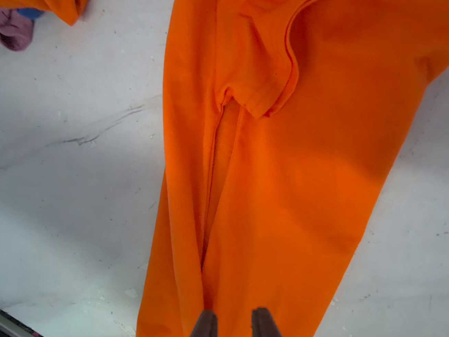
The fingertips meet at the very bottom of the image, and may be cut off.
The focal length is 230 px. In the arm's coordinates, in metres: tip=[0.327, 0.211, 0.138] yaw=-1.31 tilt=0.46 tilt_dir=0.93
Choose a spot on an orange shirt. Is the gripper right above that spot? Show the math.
Orange shirt: at (298, 76)
Spot straight below the gripper: (271, 238)
Gap right in the picture: about 0.018 m
Gap up in the picture: about 0.119 m
Picture right, in the arm's axes = (cos(yaw), sin(yaw)) = (cos(-1.31), sin(-1.31)) = (0.258, -0.966)
Picture up, in the arm's axes = (-sin(yaw), cos(yaw)) = (0.966, 0.258)
Move = gap right * picture right + gap up * picture up = 0.018 * (0.258, -0.966) + 0.119 * (0.966, 0.258) = (0.120, 0.013) m
New position = tip + move = (0.327, 0.211) + (0.120, 0.013) = (0.447, 0.224) m
Length of the move = sqrt(0.120^2 + 0.013^2) = 0.121 m
Lined up (within 0.02 m)? 0.121 >= 0.02, so no
